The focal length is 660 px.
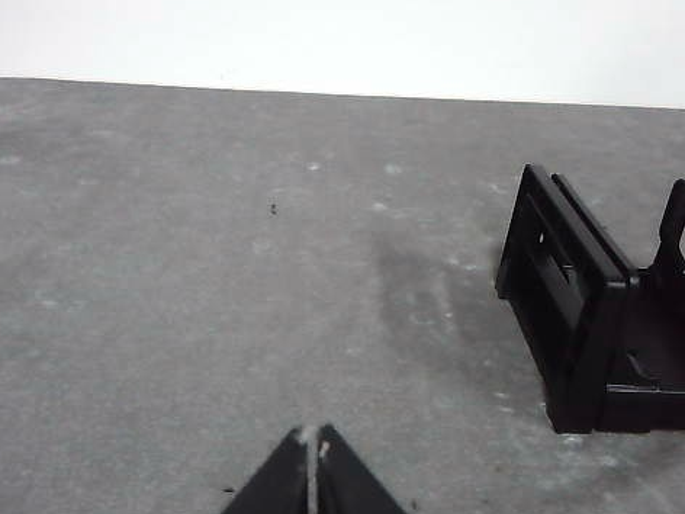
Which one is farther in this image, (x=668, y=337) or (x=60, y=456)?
(x=668, y=337)

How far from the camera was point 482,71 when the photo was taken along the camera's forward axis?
0.706 metres

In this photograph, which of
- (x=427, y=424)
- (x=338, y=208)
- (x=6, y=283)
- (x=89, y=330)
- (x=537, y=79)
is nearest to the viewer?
(x=427, y=424)

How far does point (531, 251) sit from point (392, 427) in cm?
12.4

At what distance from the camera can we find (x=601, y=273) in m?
0.262

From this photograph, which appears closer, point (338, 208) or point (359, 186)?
point (338, 208)

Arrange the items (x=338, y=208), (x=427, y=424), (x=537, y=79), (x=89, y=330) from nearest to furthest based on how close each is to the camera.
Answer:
1. (x=427, y=424)
2. (x=89, y=330)
3. (x=338, y=208)
4. (x=537, y=79)

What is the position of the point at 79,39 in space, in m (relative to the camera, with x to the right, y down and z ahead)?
(-0.269, -0.221, 0.676)

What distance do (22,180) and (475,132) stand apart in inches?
15.50

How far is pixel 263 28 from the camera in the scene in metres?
0.676

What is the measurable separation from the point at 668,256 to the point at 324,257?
0.637 feet

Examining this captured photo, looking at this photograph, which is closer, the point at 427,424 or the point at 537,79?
the point at 427,424

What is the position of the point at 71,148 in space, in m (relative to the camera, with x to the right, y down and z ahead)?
(-0.221, -0.088, 0.536)

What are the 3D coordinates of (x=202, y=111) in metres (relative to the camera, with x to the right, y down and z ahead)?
(-0.135, -0.140, 0.636)

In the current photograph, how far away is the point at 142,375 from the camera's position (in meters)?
0.305

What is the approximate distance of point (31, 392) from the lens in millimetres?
289

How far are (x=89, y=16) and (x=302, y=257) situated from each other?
1.371ft

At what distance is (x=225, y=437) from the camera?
0.902 ft

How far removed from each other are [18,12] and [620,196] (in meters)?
0.589

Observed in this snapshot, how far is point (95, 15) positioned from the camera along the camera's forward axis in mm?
665

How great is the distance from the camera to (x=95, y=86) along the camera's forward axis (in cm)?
68.4

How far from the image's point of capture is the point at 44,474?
0.251 meters

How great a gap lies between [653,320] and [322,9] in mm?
455
